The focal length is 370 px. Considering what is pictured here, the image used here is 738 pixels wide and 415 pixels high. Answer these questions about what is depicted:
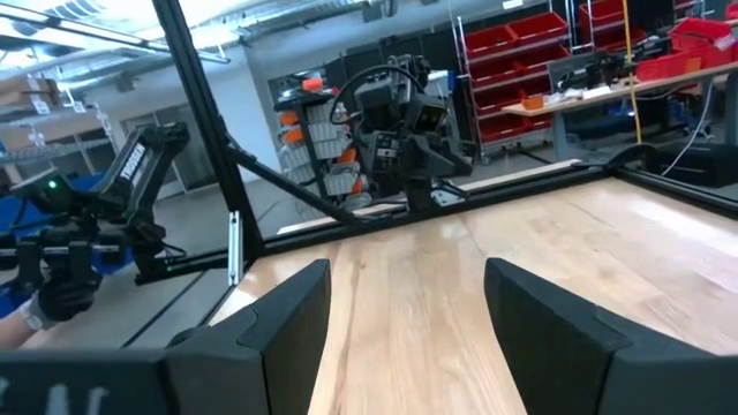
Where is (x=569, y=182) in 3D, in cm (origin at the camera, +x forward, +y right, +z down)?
(67.4, 36.1, -5.1)

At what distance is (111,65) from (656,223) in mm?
5482

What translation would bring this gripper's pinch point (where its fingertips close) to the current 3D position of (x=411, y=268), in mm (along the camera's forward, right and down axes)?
(423, 47, 63)

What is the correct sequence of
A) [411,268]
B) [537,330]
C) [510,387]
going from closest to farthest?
[537,330]
[510,387]
[411,268]

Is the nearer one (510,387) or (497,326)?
(497,326)

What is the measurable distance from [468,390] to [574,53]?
3.949 m

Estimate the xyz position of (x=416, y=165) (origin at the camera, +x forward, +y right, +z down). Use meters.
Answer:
(0.520, 0.065, -0.063)

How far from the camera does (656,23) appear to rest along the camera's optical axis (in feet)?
9.965

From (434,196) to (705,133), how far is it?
2866mm

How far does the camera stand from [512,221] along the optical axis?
59.2 centimetres

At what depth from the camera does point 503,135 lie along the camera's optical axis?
144.52 inches

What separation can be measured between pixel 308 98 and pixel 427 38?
1830 mm

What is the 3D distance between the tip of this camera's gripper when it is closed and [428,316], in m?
0.326

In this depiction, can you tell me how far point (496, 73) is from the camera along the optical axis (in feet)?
11.683

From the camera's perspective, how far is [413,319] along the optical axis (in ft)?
1.363

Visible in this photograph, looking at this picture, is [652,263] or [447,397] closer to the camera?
[447,397]

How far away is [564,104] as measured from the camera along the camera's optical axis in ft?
6.859

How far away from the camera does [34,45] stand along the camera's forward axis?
3668mm

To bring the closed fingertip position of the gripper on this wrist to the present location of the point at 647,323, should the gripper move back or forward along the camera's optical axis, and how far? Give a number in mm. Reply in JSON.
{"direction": "forward", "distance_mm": 214}

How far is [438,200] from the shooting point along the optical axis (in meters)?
0.719

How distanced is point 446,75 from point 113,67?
12.761 ft

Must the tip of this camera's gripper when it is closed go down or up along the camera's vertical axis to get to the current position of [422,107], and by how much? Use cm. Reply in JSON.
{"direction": "up", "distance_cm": 16.7}

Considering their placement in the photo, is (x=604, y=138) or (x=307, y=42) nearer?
(x=604, y=138)

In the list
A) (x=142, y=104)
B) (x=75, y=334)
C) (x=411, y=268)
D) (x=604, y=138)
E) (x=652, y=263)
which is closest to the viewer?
(x=652, y=263)

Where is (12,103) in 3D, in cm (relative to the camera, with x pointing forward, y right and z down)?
(307.2, -297.2, -89.2)

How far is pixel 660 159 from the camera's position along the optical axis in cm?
238.4

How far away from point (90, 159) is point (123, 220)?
3.653m
